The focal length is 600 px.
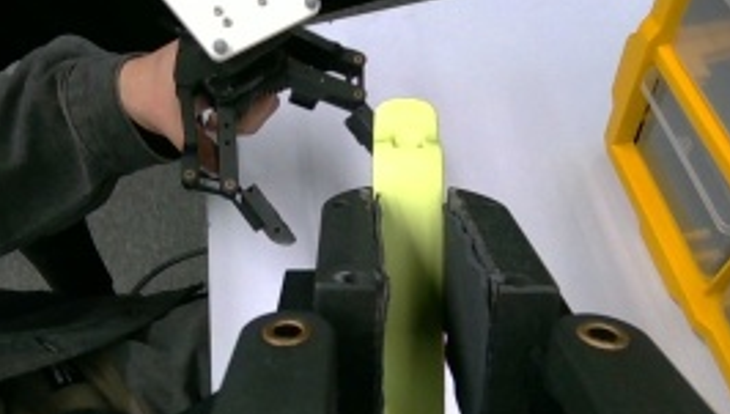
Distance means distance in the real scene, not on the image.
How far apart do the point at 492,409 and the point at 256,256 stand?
15.21 inches

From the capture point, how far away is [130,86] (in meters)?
0.38

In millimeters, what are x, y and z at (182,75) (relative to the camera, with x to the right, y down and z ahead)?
(-100, -72, 322)

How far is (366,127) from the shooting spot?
35.0 cm

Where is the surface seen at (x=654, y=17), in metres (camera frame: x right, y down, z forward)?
(0.169, -0.111, 0.349)

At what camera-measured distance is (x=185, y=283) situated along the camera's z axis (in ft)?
3.96

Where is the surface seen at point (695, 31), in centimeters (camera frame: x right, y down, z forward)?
(17.9, -9.5, 32.4)

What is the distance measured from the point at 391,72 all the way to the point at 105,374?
36.8cm

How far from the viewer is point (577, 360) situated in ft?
0.22

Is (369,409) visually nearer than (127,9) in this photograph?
Yes

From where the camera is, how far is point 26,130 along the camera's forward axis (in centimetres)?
39.6

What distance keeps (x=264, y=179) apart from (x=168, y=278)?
814 millimetres

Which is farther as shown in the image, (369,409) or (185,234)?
(185,234)

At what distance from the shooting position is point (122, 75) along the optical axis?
383 millimetres

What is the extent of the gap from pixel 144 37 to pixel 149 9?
73 mm

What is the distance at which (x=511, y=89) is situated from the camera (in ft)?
1.66

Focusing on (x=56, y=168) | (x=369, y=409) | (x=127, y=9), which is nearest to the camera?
(x=369, y=409)

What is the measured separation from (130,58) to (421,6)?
0.962ft

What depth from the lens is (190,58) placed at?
315 millimetres

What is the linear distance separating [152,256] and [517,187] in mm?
980

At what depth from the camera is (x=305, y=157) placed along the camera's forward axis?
1.621ft

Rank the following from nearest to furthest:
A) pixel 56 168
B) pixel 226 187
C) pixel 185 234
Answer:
pixel 226 187, pixel 56 168, pixel 185 234

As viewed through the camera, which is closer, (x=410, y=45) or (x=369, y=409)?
(x=369, y=409)
